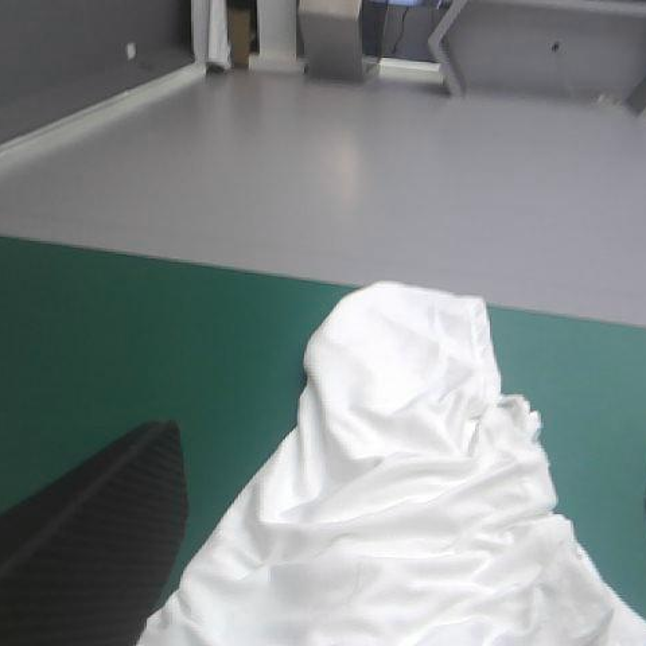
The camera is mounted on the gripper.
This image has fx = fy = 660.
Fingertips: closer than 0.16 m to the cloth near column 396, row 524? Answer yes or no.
no
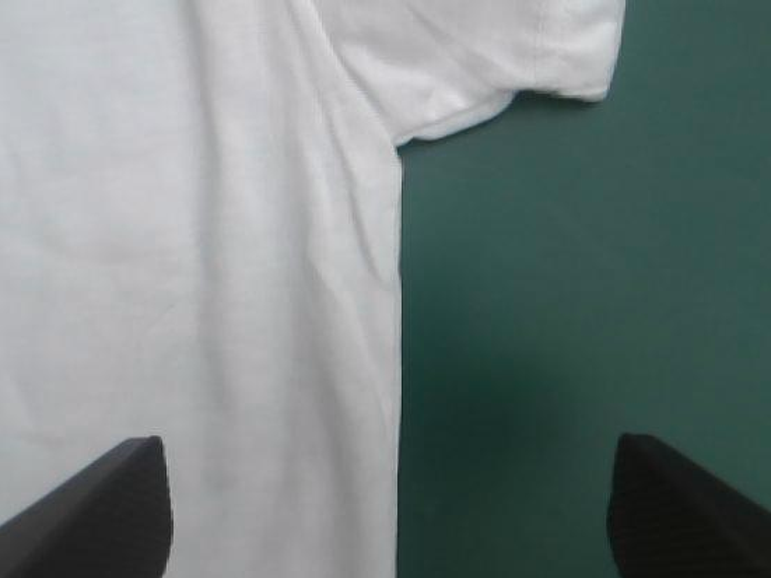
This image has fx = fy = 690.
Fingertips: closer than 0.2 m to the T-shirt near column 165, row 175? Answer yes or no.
yes
